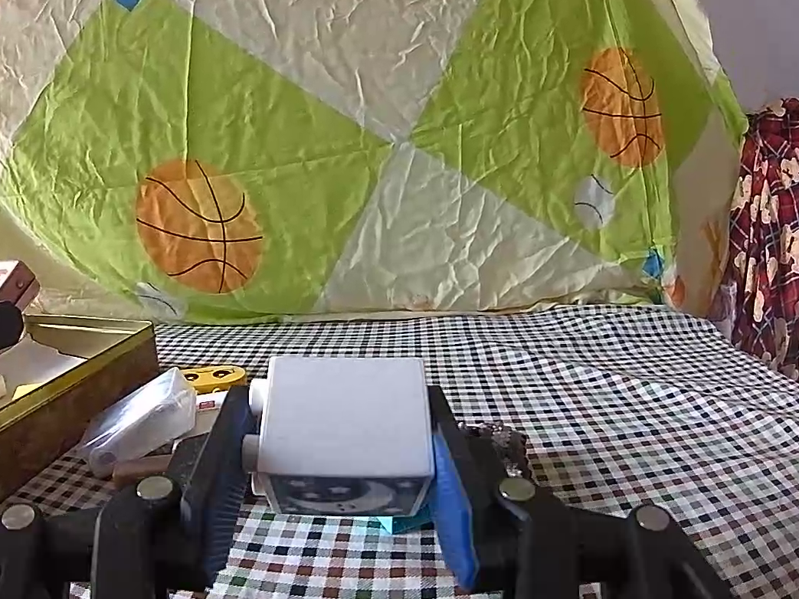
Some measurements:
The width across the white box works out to thirty-eight millimetres.
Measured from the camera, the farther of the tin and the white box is the tin.
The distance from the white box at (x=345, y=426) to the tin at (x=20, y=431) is two hundred forty-six millimetres.
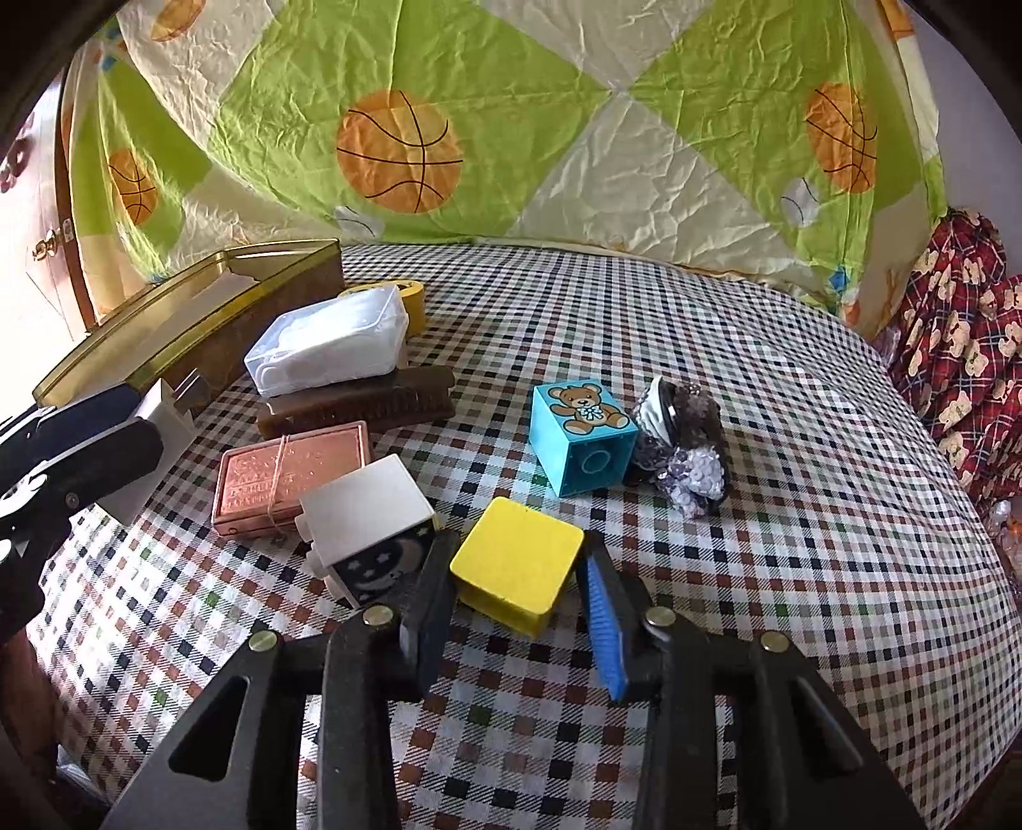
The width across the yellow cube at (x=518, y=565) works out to twenty-nine millimetres.
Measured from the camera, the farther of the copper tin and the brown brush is the brown brush.
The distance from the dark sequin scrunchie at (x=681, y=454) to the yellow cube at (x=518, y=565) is eighty-five millimetres.
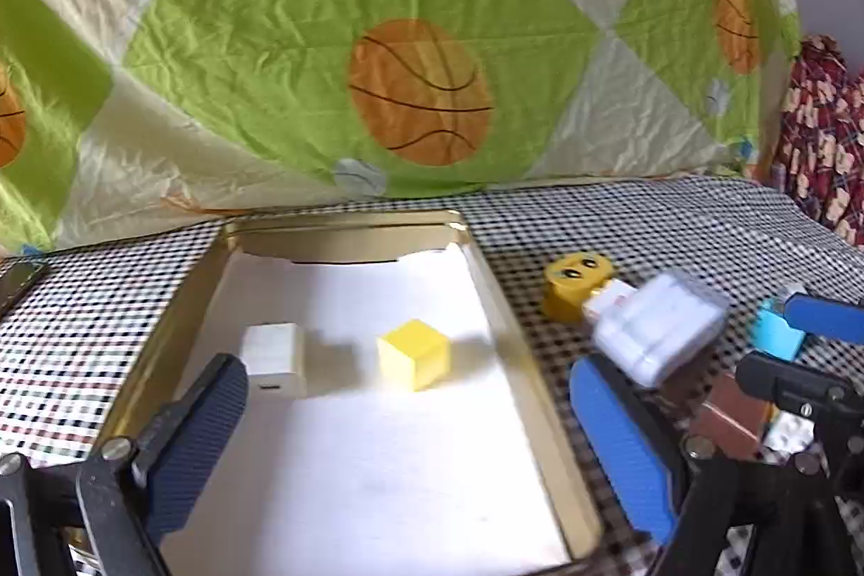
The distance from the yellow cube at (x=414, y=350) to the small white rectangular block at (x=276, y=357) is seventy-seven millimetres.
